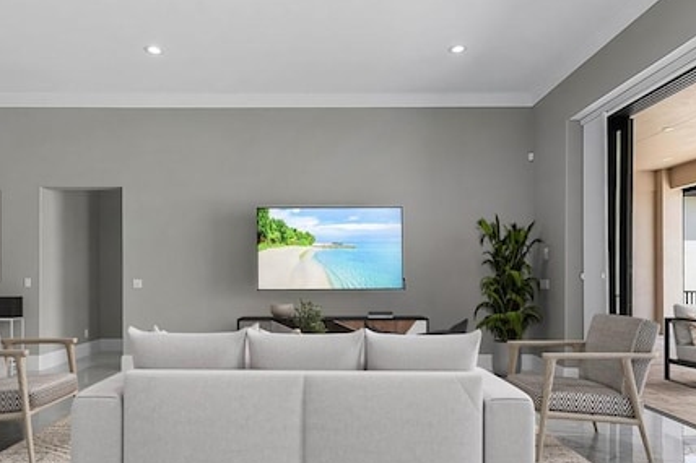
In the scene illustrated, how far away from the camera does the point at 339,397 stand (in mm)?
2349

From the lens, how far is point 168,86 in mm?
7037

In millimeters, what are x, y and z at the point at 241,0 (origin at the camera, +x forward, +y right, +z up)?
(4863, -771, 1664)

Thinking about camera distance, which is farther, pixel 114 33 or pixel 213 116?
pixel 213 116

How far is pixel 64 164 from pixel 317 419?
5961 mm

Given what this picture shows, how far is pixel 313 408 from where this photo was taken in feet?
7.68

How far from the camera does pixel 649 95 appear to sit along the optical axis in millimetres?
5326

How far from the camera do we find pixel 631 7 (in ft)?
16.1

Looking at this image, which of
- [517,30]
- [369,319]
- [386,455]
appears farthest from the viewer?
[369,319]

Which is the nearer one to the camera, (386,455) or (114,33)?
(386,455)

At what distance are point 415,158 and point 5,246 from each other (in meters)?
4.61

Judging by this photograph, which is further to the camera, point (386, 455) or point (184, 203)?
point (184, 203)

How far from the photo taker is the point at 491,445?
2.35 m

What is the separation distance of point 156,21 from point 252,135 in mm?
2200

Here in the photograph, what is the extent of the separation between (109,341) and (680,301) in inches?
342

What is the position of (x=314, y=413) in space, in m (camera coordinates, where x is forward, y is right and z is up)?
(2.34, -0.12, -0.65)

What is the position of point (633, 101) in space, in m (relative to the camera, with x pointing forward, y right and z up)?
(5.51, 2.33, 1.06)

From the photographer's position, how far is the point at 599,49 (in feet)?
18.4

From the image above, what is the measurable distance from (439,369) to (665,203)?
9032 mm

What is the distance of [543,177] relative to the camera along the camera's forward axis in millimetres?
7059

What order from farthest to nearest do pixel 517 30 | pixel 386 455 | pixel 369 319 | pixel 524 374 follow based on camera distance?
1. pixel 369 319
2. pixel 517 30
3. pixel 524 374
4. pixel 386 455

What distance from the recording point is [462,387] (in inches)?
93.1

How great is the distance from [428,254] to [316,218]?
130cm
